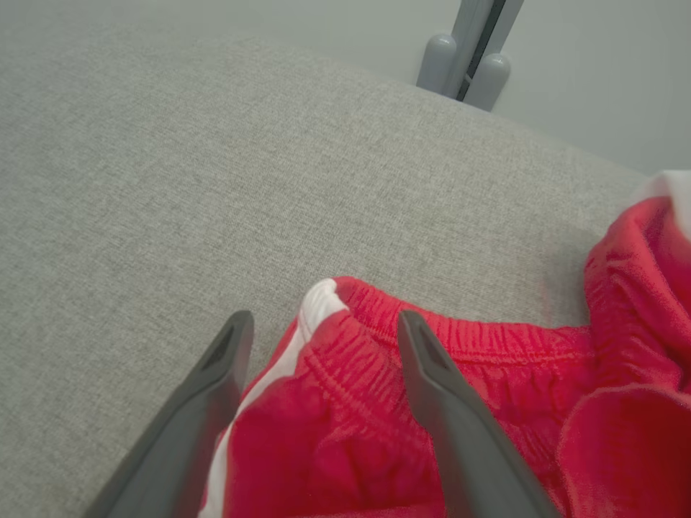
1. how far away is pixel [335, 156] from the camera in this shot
173 millimetres
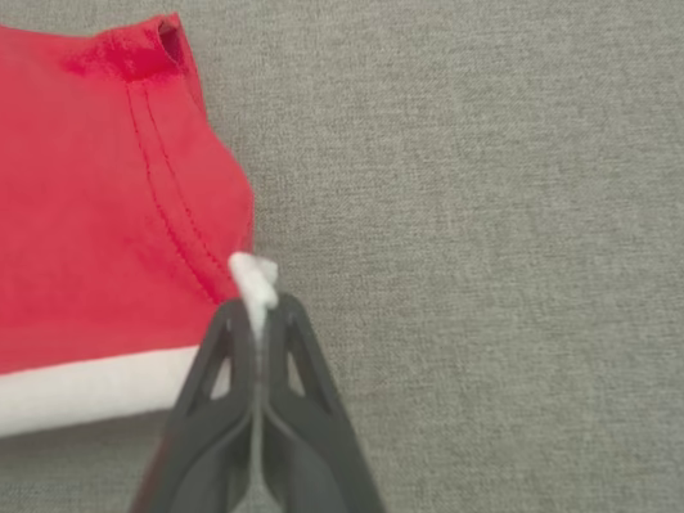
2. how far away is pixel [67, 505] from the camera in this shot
155 millimetres
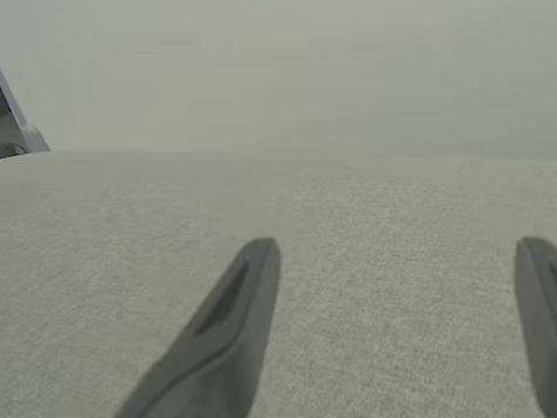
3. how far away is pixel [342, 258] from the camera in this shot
250 millimetres
